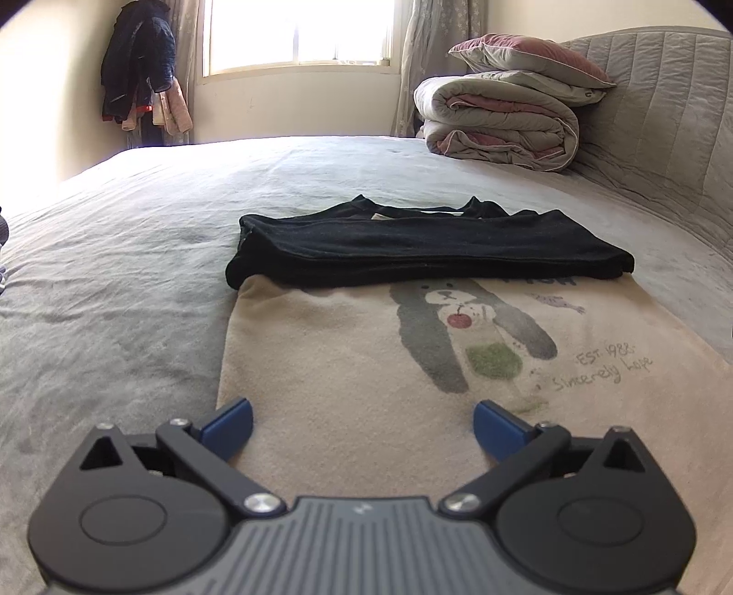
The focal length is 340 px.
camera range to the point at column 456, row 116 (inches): 33.1
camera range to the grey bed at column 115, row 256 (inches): 11.4
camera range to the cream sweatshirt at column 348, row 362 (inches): 6.9
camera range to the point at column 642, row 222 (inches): 20.0
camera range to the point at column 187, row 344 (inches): 7.3
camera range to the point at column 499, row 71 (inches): 36.4
